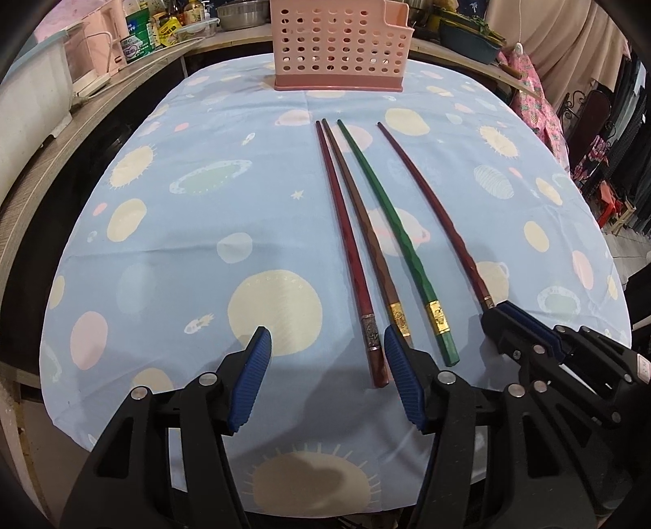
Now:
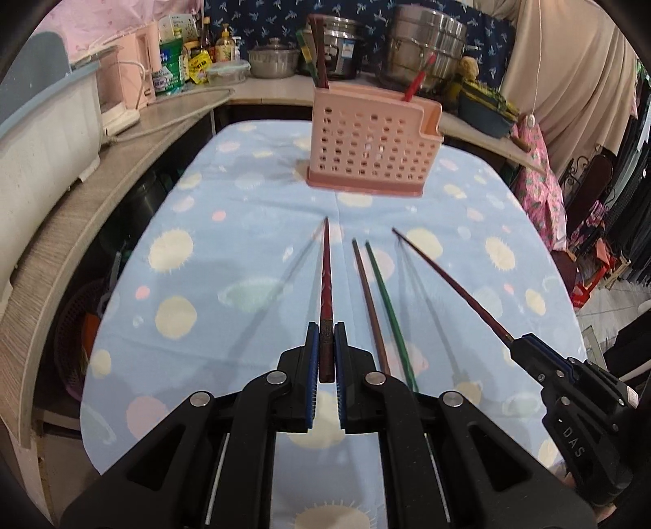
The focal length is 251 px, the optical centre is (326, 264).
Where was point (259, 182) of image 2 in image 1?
[225, 95]
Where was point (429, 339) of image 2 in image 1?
[427, 207]
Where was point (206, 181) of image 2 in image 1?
[173, 108]
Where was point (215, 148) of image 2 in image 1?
[183, 84]
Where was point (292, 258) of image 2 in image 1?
[253, 141]
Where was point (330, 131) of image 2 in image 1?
[290, 30]
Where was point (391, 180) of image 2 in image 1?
[363, 74]
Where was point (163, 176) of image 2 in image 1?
hidden
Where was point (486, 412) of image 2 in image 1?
[518, 305]
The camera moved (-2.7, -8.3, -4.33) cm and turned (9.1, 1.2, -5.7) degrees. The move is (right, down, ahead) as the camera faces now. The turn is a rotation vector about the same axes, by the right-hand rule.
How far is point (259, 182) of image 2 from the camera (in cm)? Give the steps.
Match in image 1: (225, 95)
Lens distortion: too large to triangulate
Depth ≈ 34.9 cm
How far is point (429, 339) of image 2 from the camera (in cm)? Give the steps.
Match in image 1: (427, 207)
Lens distortion: too large to triangulate
Depth ≈ 22.9 cm
